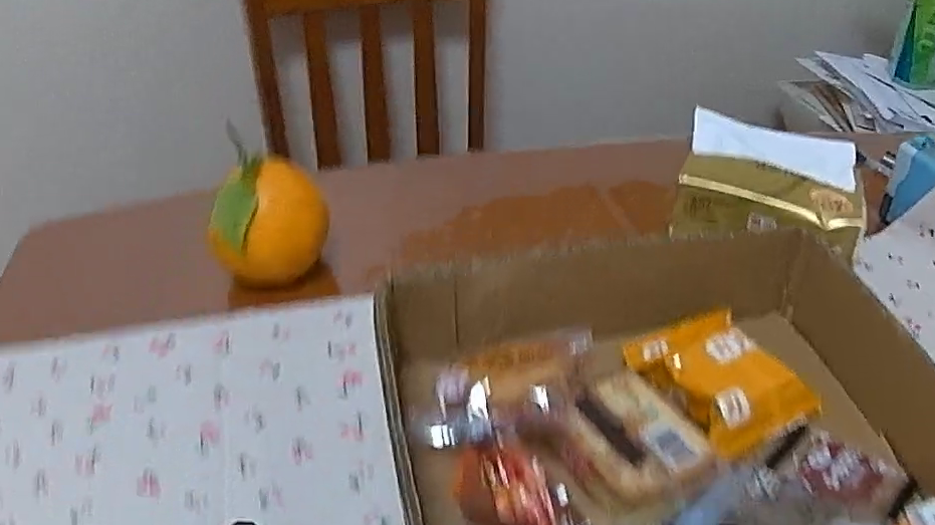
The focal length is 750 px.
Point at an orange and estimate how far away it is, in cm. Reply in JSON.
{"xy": [268, 223], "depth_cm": 44.7}
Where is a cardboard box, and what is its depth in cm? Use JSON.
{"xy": [797, 300], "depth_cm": 43.1}
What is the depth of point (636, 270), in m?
0.41
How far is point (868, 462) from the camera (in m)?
0.33
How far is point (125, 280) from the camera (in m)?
0.49
